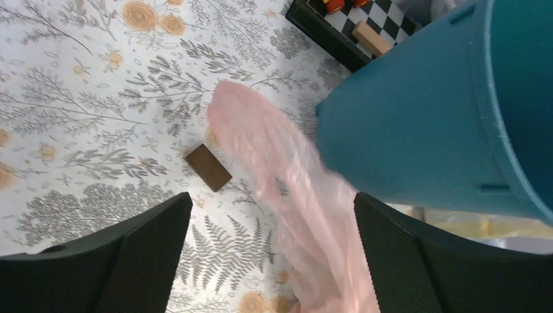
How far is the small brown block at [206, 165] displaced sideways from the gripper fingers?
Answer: Left 8.9 centimetres
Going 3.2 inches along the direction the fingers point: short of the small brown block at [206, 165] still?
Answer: Yes
